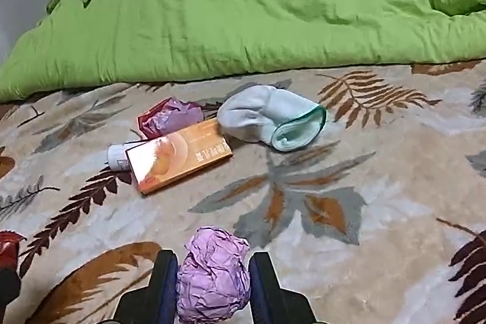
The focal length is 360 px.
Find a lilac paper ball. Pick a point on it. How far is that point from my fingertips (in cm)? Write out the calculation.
Where the fingertips would meet: at (212, 267), depth ≈ 12.9 cm
Lilac paper ball: at (214, 288), depth ≈ 11.4 cm
Ahead = object depth − fingertip depth = 11.4 − 12.9 = -1.5 cm
Right of the fingertips ≈ 0.0 cm
Down from the fingertips ≈ 0.3 cm
Straight-line distance = √(ahead² + right² + down²) = √((-1.5)² + 0.0² + 0.3²) = 1.5 cm
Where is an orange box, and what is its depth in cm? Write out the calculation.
Location: (161, 160)
Edge pixels: (134, 173), (221, 135)
Apparent size = √((221 − 134)² + (173 − 135)²) = 95 px
Real size ≈ 9.5 cm
Depth = focal length × real size ÷ apparent size = 360 × 9.5 ÷ 95 = 36.0 cm
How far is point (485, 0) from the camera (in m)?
0.406
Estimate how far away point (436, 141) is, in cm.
30.2
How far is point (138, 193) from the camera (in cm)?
37.2
